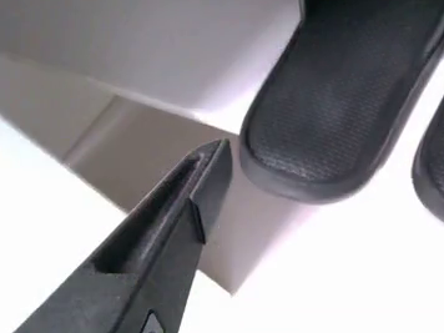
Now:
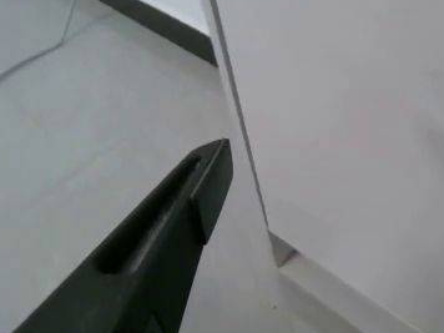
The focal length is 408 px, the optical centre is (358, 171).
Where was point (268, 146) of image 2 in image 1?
out of view
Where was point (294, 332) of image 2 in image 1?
hidden
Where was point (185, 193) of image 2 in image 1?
on the gripper
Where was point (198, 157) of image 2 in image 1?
on the gripper
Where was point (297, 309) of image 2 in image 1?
hidden
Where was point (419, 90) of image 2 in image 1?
out of view
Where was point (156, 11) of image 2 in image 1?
out of view
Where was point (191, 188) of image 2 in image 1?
on the gripper
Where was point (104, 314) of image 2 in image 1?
on the gripper
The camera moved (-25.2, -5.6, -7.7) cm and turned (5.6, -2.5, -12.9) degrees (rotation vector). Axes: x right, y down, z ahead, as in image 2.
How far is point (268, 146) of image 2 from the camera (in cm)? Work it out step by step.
Same point in image 1: out of view, so can't triangulate
Depth ≈ 37.1 cm
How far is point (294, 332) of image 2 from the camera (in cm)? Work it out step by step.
Same point in image 1: hidden, so can't triangulate
Depth ≈ 59.6 cm
